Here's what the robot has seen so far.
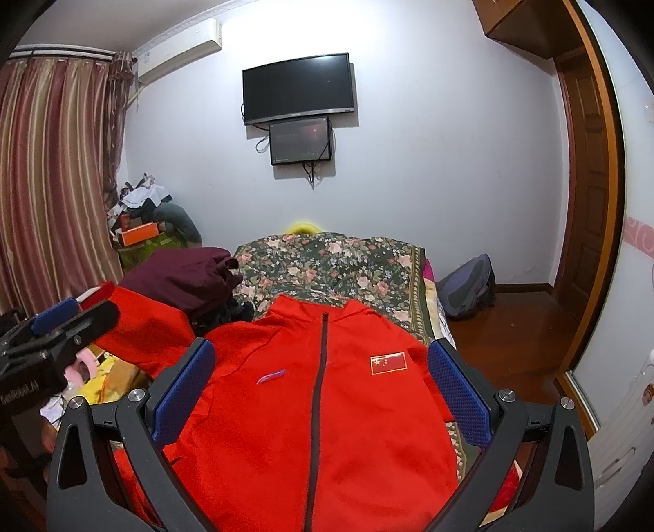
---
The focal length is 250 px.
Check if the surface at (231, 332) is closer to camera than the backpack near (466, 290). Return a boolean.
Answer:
True
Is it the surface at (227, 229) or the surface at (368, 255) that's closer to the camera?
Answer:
I'd say the surface at (368, 255).
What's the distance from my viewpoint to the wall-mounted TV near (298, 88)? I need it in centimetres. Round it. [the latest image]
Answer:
Close to 124 centimeters.
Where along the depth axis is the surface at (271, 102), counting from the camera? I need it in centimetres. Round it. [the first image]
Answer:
129 centimeters.
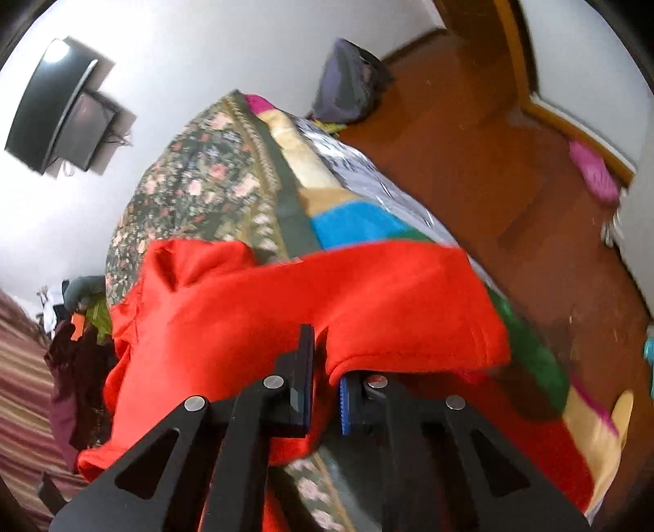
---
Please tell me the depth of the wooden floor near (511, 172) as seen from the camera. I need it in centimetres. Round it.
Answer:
That's 57 centimeters.
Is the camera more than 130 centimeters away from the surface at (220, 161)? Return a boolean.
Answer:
False
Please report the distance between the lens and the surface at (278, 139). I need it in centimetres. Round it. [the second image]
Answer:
Depth: 47 centimeters.
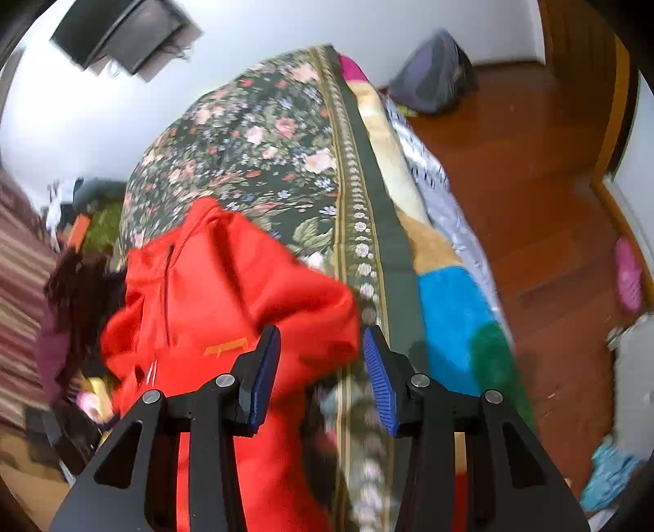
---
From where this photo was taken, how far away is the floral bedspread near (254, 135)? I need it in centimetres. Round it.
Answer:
It's about 47 centimeters away.
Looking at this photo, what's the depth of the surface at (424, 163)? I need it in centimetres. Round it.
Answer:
It's about 41 centimeters away.
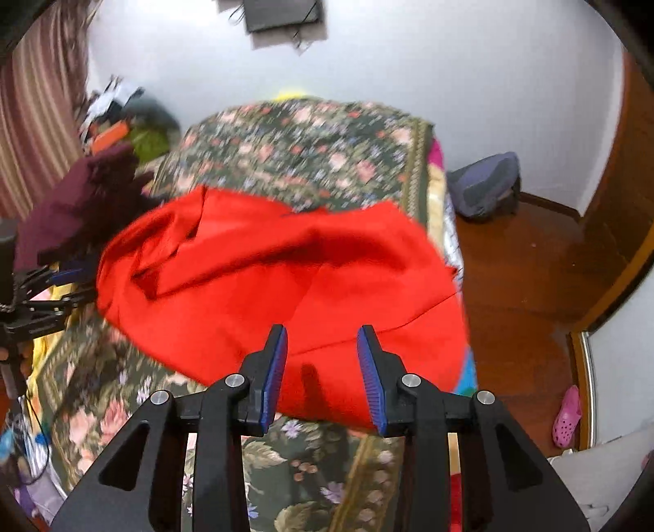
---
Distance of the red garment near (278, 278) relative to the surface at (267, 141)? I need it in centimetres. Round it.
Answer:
~51 centimeters
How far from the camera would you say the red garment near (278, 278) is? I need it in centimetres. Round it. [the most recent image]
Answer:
Approximately 22 centimeters.
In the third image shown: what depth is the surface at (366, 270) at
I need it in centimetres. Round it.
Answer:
Looks like 20 centimeters.
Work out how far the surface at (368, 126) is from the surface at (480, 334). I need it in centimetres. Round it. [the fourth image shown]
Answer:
That's roughly 77 centimeters.
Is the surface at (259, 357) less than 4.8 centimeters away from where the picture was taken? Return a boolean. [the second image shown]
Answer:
False
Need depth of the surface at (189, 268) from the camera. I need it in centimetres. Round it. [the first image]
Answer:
About 49 centimeters.
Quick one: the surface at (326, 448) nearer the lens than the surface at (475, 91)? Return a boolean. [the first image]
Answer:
True
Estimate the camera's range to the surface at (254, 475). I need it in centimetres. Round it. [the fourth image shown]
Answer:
About 14 centimeters.
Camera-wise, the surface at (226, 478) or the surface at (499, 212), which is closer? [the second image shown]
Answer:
The surface at (226, 478).
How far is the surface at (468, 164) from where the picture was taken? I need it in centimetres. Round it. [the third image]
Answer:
Close to 76 centimeters.
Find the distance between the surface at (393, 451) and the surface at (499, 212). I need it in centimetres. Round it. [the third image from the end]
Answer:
Looks like 75 centimeters.
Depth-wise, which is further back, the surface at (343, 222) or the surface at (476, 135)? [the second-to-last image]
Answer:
It would be the surface at (476, 135).
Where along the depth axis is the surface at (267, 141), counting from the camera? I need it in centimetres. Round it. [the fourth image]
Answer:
59 centimeters, roughly.
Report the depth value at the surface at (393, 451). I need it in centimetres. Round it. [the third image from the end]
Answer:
Approximately 5 centimeters.
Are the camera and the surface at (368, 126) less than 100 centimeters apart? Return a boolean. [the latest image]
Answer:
True
